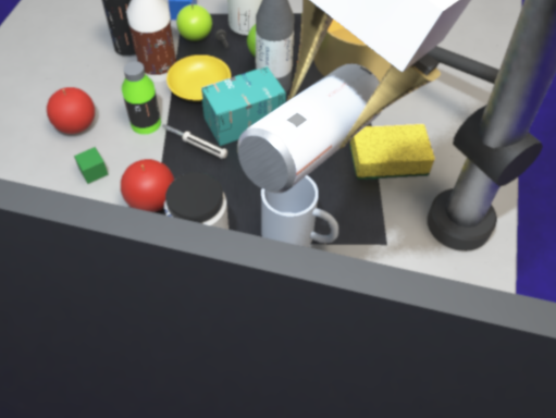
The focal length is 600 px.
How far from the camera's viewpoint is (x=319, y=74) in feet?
3.439

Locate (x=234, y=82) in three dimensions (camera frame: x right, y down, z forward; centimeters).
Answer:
(-6.9, -19.9, 93.4)

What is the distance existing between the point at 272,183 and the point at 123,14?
2.254 ft

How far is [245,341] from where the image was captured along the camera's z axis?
0.411m

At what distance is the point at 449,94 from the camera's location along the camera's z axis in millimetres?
1025

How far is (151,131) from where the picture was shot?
3.148 ft

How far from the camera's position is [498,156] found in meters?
0.693

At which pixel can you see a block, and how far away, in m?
[91,164], 0.878 m

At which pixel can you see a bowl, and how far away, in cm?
(196, 75), 103.6 cm

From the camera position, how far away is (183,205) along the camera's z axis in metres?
0.716

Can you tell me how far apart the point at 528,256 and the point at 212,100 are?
121.0cm

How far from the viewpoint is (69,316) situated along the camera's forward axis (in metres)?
0.461

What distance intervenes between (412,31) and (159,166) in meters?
0.550

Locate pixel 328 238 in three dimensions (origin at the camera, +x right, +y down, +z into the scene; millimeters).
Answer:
(67, 40, 810)

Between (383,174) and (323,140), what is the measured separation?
1.600 feet

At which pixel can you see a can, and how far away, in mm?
(306, 128), 427 mm

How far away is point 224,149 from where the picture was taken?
0.924m

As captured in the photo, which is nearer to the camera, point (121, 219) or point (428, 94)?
point (121, 219)
